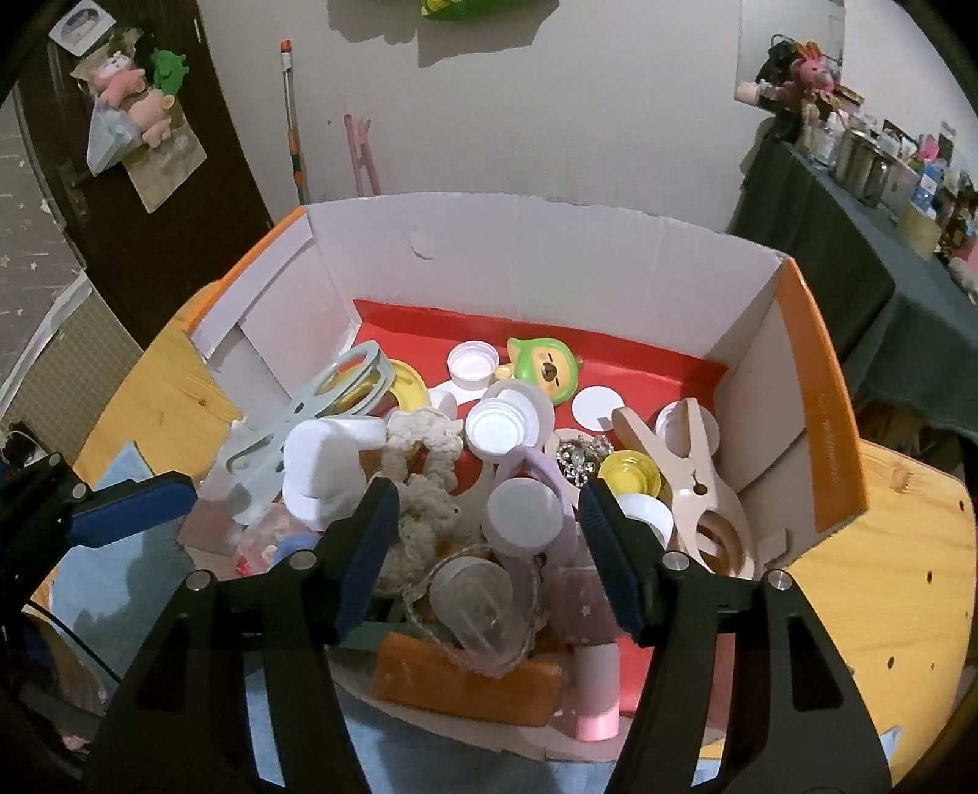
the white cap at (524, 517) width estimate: 0.031 m.
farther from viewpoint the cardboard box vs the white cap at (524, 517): The cardboard box.
